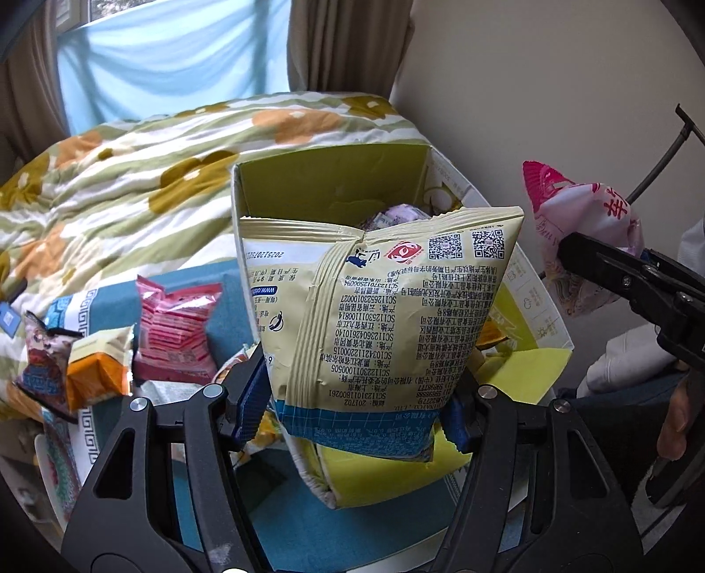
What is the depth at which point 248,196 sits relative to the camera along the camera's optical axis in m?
0.264

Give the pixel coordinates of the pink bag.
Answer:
[573,212]

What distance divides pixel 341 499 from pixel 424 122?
121.8 centimetres

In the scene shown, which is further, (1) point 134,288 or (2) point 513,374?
(1) point 134,288

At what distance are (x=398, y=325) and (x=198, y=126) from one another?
3.319 feet

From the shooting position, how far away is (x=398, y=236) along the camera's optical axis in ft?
0.297

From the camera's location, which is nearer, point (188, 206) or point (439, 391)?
point (439, 391)

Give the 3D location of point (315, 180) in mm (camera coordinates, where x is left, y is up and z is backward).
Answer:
(43, 103, -298)

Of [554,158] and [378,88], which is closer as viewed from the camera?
[554,158]

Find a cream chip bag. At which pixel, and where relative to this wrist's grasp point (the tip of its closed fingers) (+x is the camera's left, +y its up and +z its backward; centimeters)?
[379,309], offset (-0.7, 2.4, 5.6)

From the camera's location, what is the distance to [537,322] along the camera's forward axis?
0.705 ft

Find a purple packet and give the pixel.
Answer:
[397,216]

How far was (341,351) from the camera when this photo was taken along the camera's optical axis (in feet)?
0.242

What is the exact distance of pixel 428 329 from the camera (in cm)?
7.2

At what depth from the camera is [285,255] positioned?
0.098 meters

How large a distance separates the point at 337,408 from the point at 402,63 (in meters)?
1.412

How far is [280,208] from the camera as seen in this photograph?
0.295 meters

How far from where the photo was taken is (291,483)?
0.660 ft

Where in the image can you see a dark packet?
(42, 353)

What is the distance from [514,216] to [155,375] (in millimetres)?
323

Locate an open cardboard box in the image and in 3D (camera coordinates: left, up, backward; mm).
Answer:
(331, 163), at (25, 122, -293)

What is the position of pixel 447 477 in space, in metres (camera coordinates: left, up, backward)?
(-0.097, -0.212, -0.207)

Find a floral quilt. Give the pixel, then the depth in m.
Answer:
(132, 176), 0.593 m
